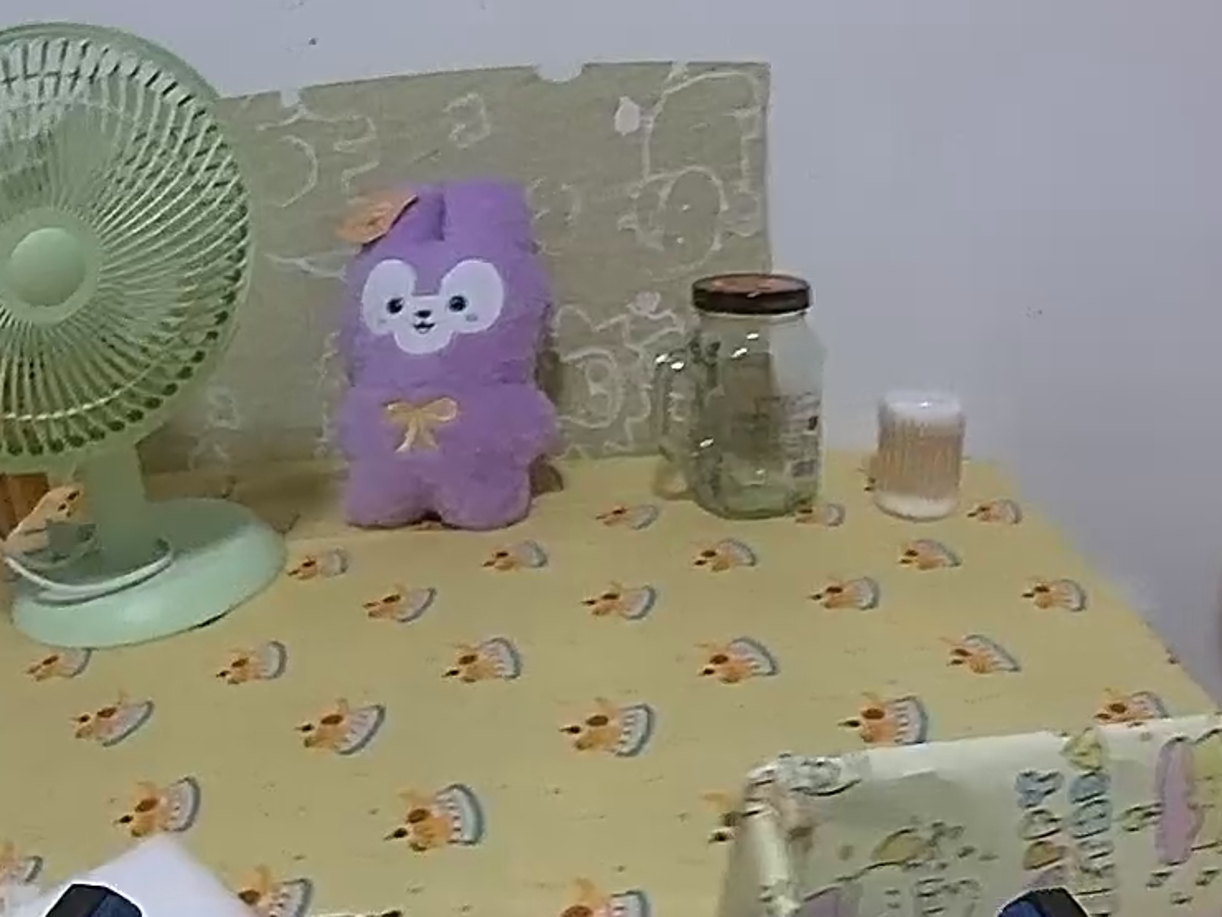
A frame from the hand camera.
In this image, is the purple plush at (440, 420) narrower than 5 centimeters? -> no
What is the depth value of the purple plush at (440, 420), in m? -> 0.591 meters
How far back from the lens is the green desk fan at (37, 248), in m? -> 0.378 meters
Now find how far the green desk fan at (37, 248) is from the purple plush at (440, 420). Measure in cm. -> 26.7 centimeters
